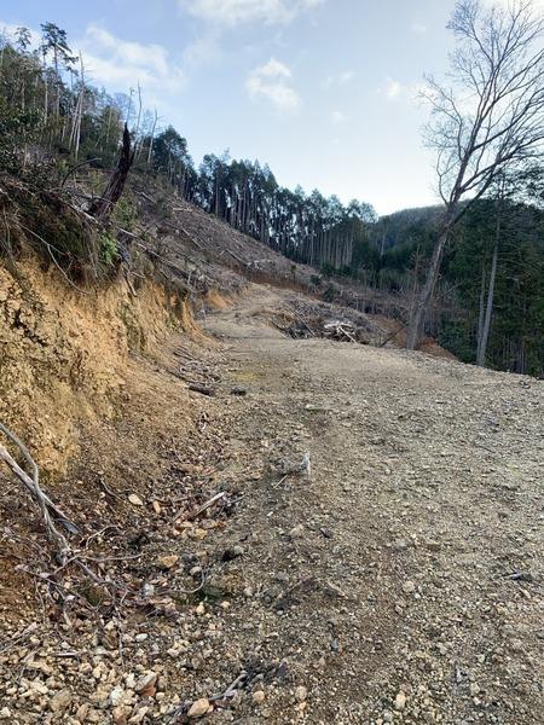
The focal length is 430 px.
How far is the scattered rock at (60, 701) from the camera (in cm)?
178.6
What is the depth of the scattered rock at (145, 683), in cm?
194.6
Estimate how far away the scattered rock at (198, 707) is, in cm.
185.2
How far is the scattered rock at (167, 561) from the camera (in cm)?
282.0
